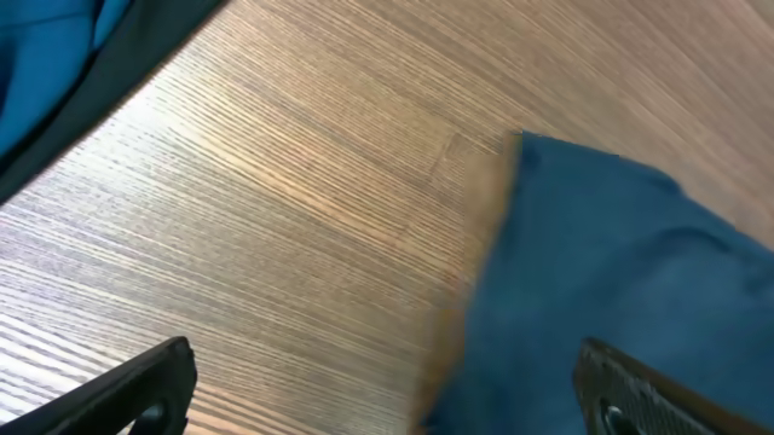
**Question:** What about the dark blue garment @ [619, 266], within 0.5 m of the jaw tips? Return a boolean.
**Answer:** True

